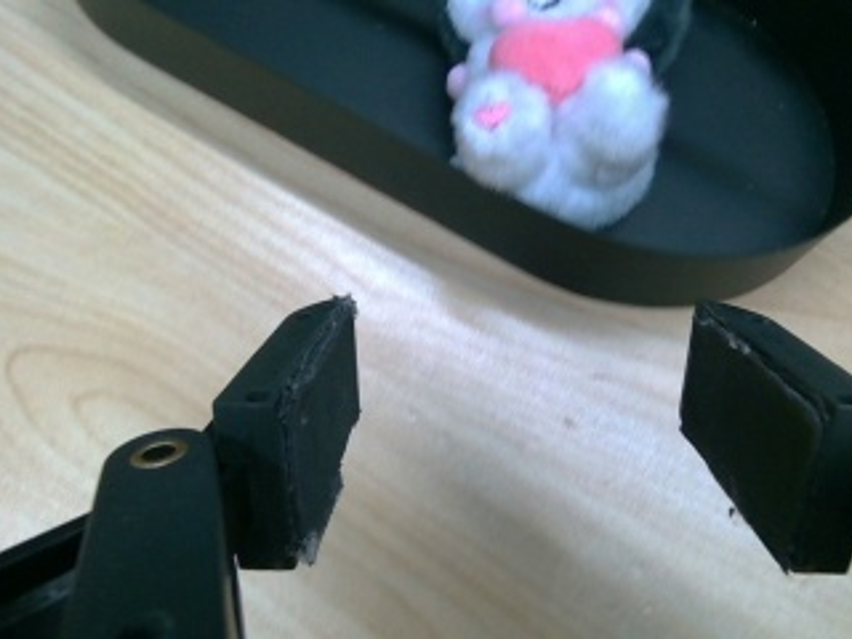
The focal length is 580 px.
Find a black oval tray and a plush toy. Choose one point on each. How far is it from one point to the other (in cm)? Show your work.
Black oval tray: at (781, 142), depth ~ 20.0 cm
Plush toy: at (563, 99), depth ~ 13.3 cm
Gap across the image ~ 8.7 cm
Depth gap = 20.0 - 13.3 = 6.7 cm
Distance = sqrt(gap across the image**2 + depth gap**2) = sqrt(8.7**2 + 6.7**2) = 11.0 cm
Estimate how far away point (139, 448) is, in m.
0.07
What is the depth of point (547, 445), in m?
0.15
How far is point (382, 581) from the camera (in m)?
0.13
